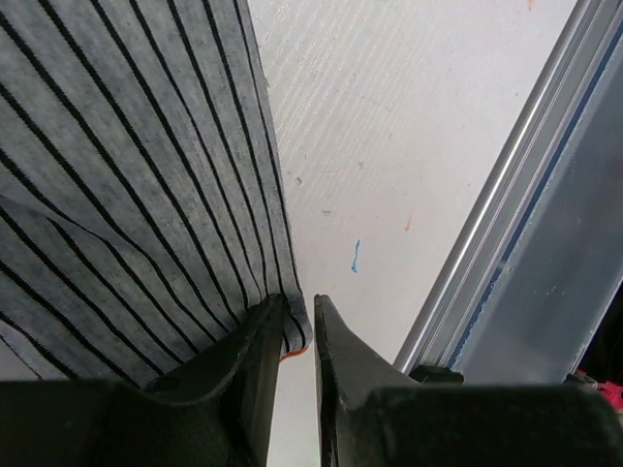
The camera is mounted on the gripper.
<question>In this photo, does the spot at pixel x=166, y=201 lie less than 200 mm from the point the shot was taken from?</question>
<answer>Yes.</answer>
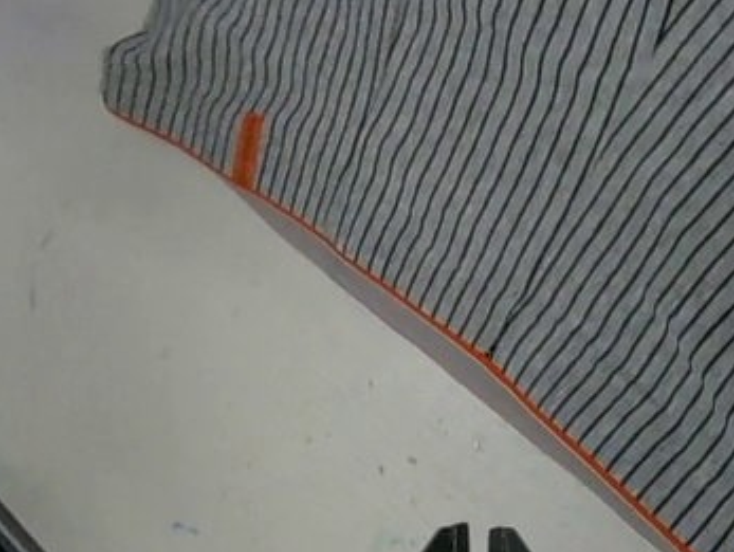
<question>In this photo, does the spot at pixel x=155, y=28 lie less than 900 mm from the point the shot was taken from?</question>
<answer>Yes.</answer>
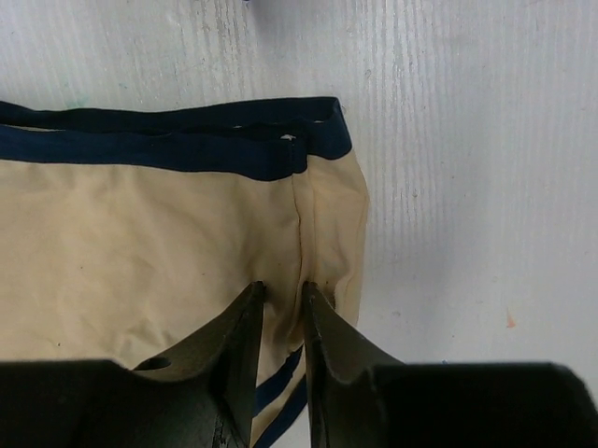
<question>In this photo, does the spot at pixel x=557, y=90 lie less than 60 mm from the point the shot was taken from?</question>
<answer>No.</answer>
